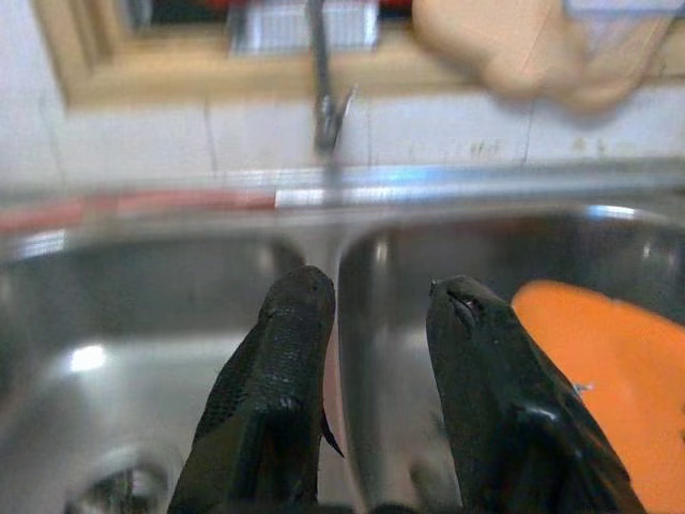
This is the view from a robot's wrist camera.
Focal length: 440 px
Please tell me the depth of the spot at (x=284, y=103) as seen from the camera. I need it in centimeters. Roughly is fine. Approximately 49 centimetres
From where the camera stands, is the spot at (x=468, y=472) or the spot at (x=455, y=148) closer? The spot at (x=468, y=472)
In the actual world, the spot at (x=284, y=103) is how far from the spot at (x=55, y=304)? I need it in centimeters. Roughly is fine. Approximately 33 centimetres
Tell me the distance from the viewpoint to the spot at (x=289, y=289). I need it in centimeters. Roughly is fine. Approximately 8 centimetres
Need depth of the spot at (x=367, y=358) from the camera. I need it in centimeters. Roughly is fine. Approximately 43 centimetres
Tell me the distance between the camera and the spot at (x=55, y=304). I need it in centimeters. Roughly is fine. Approximately 46 centimetres
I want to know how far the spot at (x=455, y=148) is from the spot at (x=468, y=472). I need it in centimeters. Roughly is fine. Approximately 47 centimetres
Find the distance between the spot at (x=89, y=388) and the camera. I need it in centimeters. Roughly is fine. Approximately 46 centimetres
